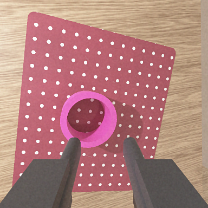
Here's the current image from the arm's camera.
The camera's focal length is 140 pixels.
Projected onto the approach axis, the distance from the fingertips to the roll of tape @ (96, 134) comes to 5.2 inches.
